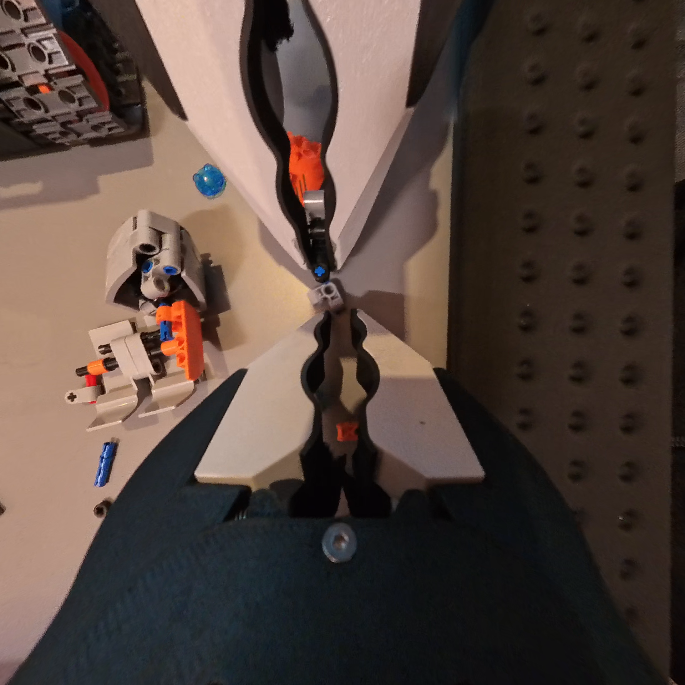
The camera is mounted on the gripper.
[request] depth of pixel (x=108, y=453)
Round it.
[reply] 16 centimetres or so.
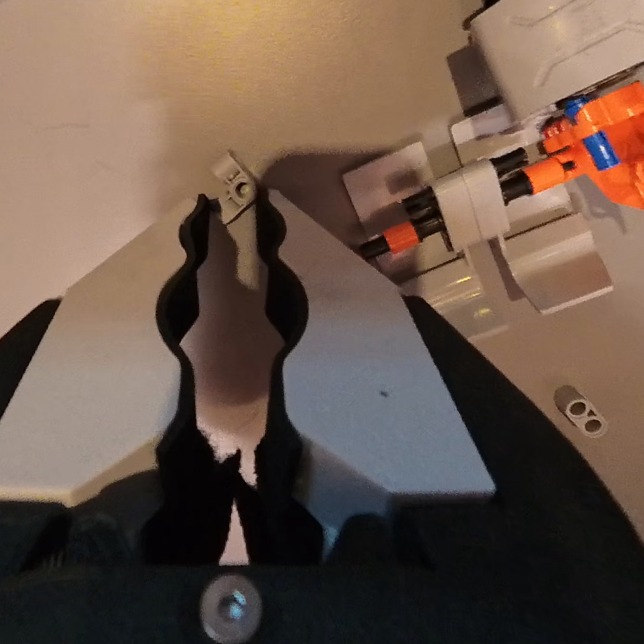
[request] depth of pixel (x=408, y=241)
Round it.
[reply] 15 centimetres or so.
